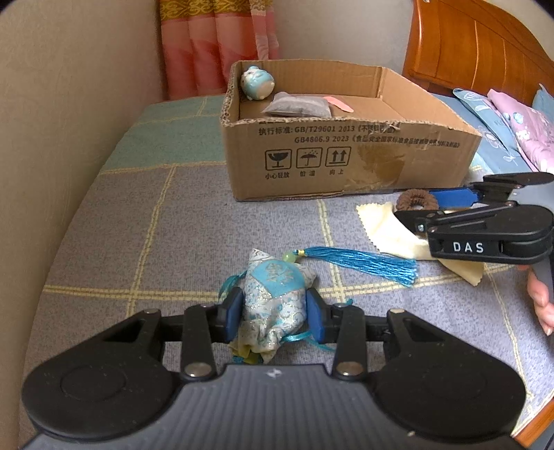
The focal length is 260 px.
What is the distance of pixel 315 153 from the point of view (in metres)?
0.194

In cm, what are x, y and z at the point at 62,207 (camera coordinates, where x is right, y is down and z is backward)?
(-23.4, -2.8, -21.2)

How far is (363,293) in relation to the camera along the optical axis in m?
0.171

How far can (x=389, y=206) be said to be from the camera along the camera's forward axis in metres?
0.217

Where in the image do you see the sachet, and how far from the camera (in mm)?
(277, 294), 138 mm

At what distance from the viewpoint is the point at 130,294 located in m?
0.167

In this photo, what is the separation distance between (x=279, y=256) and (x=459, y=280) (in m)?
0.155

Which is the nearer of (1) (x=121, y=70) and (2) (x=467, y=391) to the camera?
(2) (x=467, y=391)

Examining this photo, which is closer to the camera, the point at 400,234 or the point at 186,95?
the point at 400,234

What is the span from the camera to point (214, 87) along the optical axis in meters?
0.599

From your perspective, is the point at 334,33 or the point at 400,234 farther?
the point at 334,33

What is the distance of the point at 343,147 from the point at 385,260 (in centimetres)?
9.4

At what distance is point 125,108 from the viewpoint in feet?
1.192

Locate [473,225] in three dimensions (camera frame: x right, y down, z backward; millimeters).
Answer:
(118, -4, -119)

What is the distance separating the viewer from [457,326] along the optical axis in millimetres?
148

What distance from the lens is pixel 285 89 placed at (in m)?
0.372

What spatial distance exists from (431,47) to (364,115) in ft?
2.867

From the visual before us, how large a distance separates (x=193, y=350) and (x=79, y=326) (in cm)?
15.0
